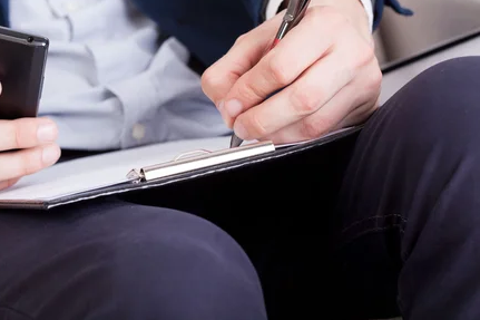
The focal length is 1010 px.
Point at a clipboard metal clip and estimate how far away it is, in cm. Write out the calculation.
Location: (199, 162)
Opposite edges: (127, 177), (274, 145)
Apparent size = √((274 - 127)² + (177 - 145)²) = 150 px
Real size ≈ 9.4 cm
Depth = focal length × real size / apparent size = 1010 × 9.4 / 150 = 63.3 cm
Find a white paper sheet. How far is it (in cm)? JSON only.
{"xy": [97, 170], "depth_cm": 72.4}
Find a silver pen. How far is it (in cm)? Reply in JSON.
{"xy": [294, 10], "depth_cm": 69.6}
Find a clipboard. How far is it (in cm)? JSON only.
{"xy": [113, 175], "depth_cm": 66.3}
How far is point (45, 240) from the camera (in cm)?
63.7
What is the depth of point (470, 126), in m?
0.631
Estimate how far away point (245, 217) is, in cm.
77.7
